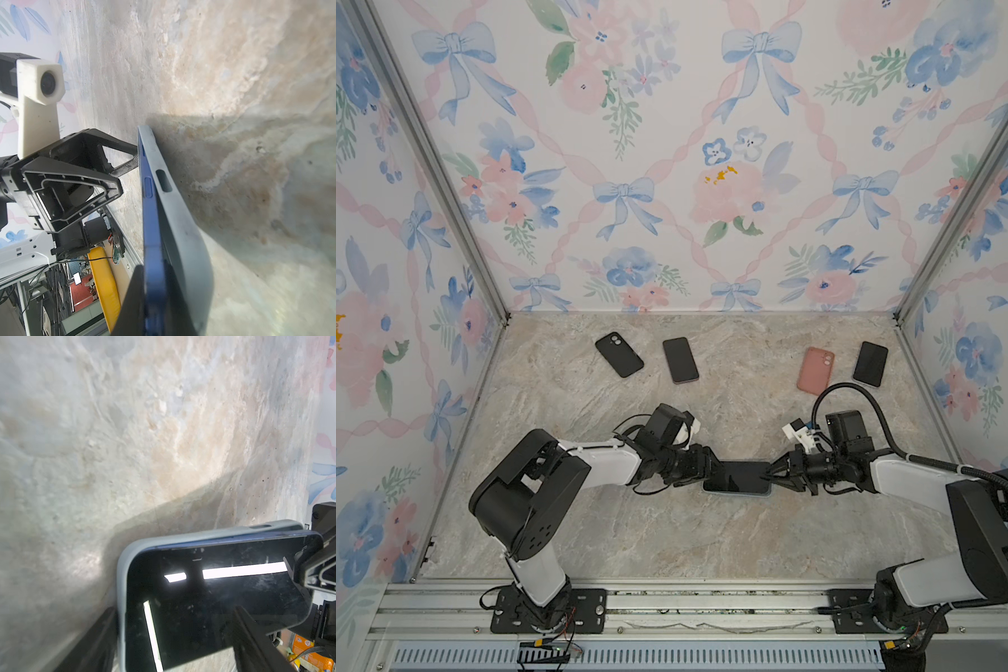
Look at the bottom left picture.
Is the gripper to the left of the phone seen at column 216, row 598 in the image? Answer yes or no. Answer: yes
